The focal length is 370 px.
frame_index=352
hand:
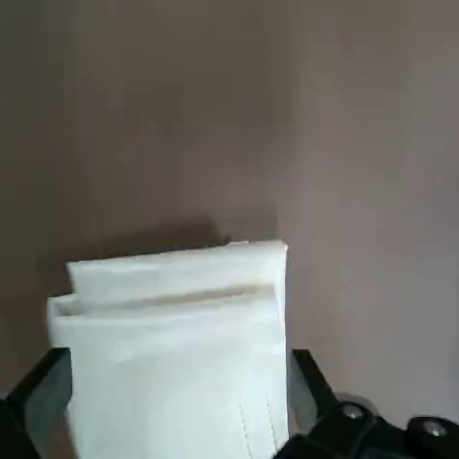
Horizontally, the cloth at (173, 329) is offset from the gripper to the left.
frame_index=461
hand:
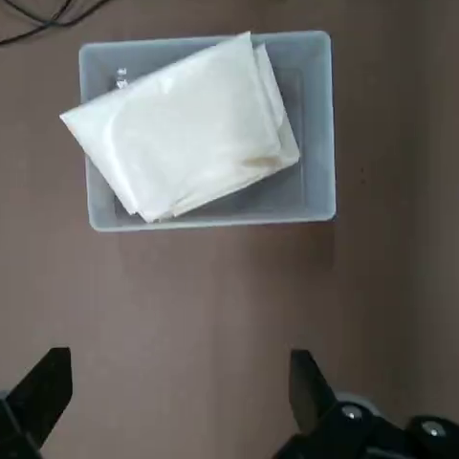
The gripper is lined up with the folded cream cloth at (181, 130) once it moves 0.9 in left and 5.6 in up.
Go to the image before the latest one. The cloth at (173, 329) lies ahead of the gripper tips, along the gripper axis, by 4.7 in.
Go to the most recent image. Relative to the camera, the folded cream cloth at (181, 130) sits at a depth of 18.6 in.
